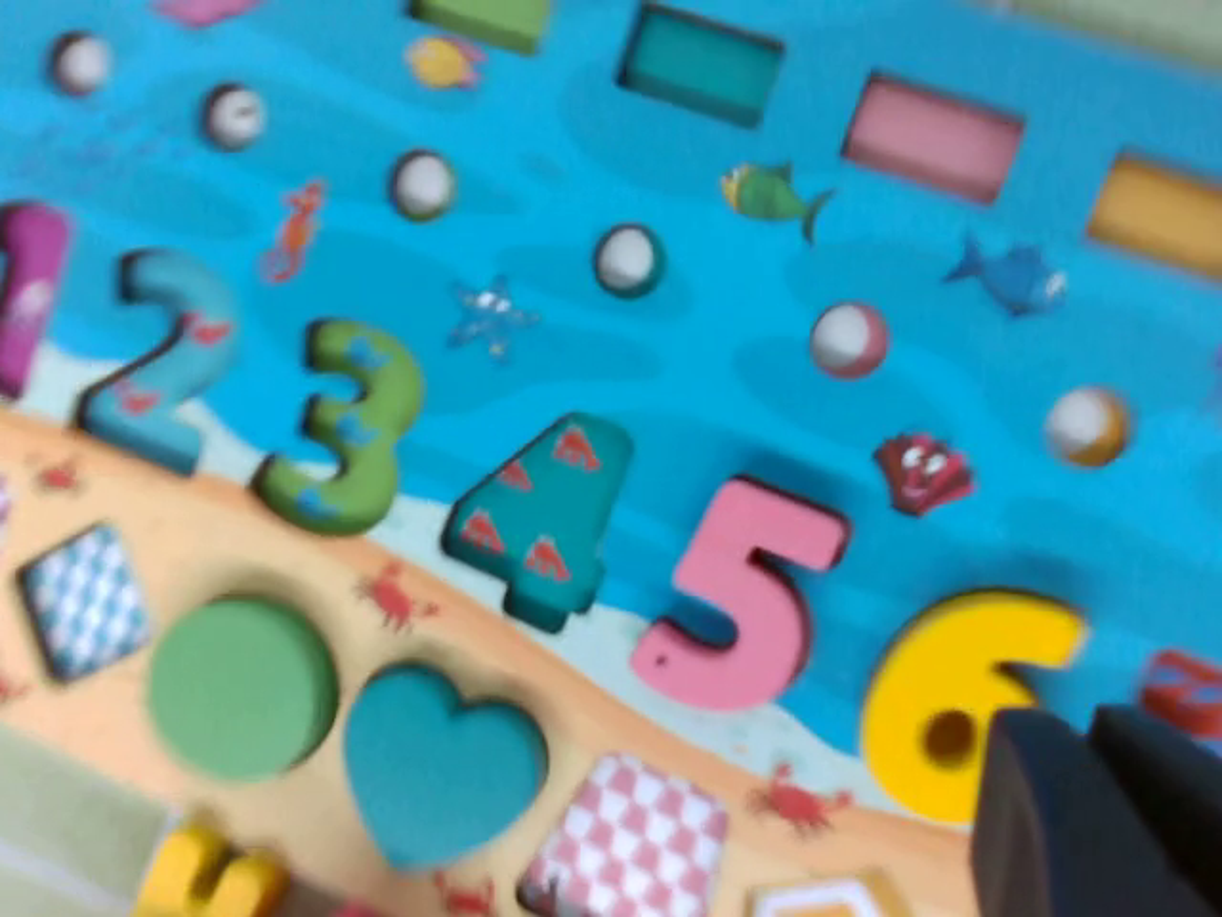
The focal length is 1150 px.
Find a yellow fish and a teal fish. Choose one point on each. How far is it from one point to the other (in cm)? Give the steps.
Yellow fish: pixel (443, 62), depth ≈ 19.3 cm
Teal fish: pixel (757, 191), depth ≈ 18.4 cm
Offset across the image ≈ 5.6 cm
Depth offset = 19.3 - 18.4 = 0.9 cm
Distance = √(offset across the image² + depth offset²) = √(5.6² + 0.9²) = 5.7 cm
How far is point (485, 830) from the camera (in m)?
0.20
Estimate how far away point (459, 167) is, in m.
0.20
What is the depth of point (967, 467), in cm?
18.1
